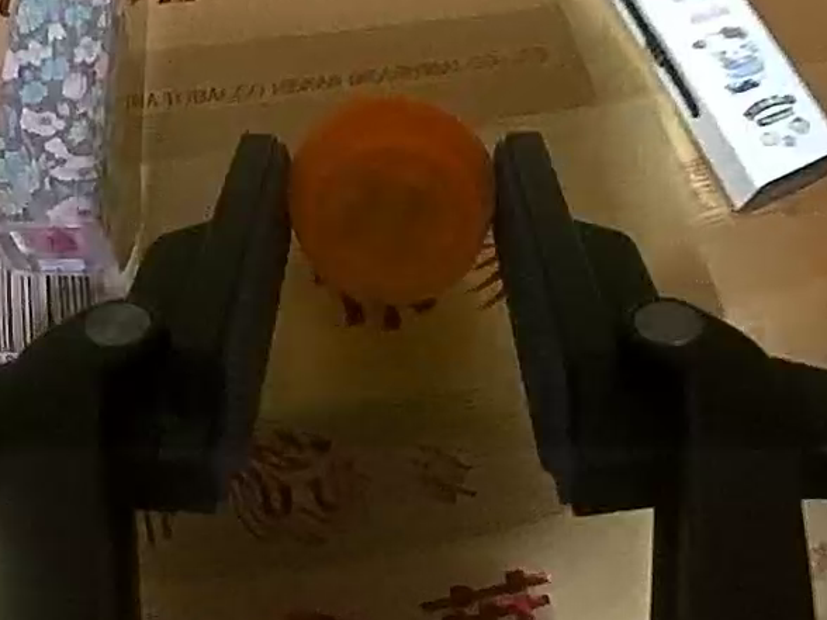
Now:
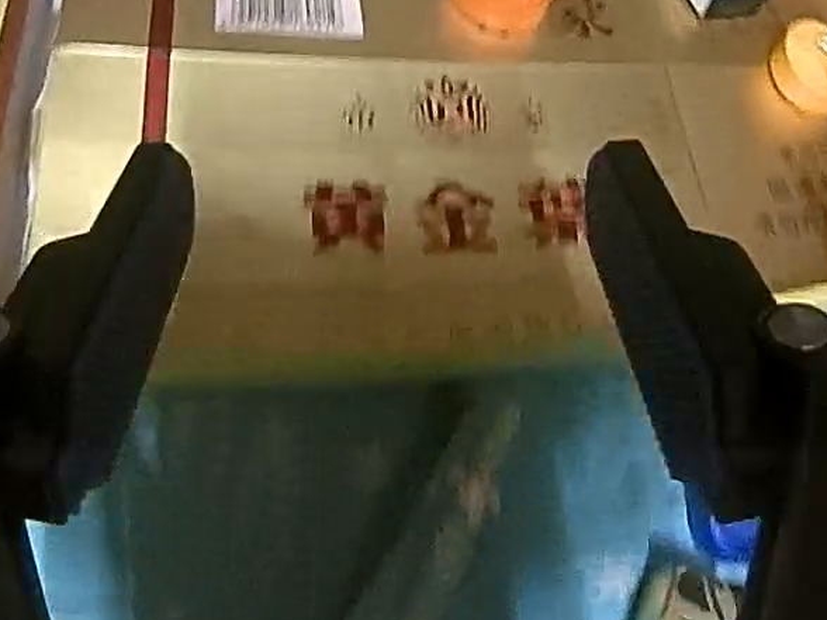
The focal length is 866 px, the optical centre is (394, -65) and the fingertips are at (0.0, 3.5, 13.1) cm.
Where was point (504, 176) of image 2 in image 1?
[398, 591]
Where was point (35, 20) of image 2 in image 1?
out of view
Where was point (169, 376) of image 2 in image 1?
out of view
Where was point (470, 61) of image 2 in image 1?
[334, 387]
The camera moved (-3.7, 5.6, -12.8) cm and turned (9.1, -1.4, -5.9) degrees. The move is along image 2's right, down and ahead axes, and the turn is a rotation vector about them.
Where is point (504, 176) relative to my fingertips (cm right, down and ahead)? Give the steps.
Same point in image 1: (398, 591)
Lens distortion: too large to triangulate
Depth ≈ 21.8 cm
Right of the camera ≈ 2.8 cm
Down from the camera ≈ 6.3 cm
From the fingertips = (right, down, depth) - fingertips = (2.8, 6.3, 21.8) - (0.0, 3.5, 13.1) = (2.8, 2.8, 8.7) cm
If I closed now, would that point be between the fingertips? no
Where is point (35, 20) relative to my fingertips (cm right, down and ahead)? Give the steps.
Same point in image 1: out of view, so can't triangulate
Depth ≈ 21.4 cm
Right of the camera ≈ -9.5 cm
Down from the camera ≈ 2.2 cm
From the fingertips = (right, down, depth) - fingertips = (-9.5, 2.2, 21.4) - (0.0, 3.5, 13.1) = (-9.5, -1.3, 8.3) cm
If I closed now, would that point be between the fingertips? no
